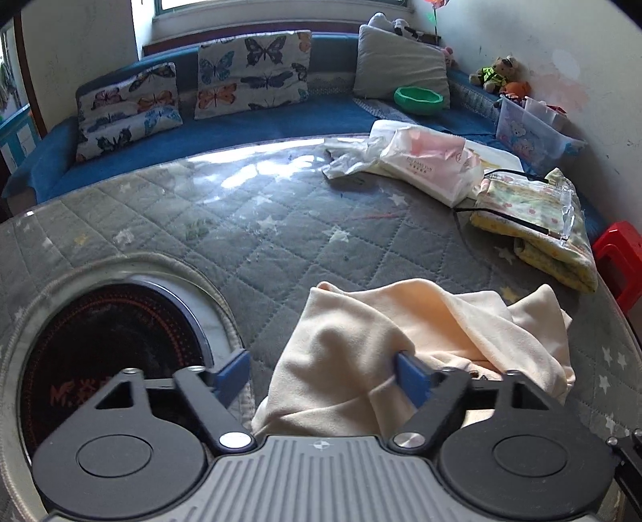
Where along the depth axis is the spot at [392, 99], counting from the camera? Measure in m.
1.416 meters.
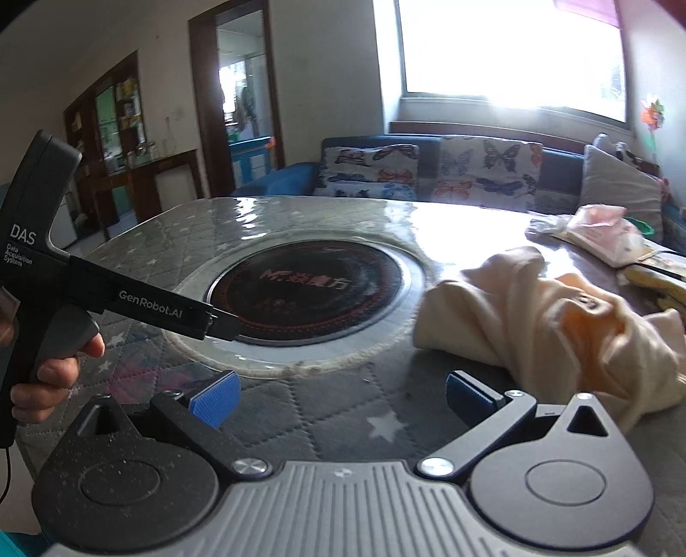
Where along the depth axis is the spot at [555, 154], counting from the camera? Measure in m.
1.399 meters.
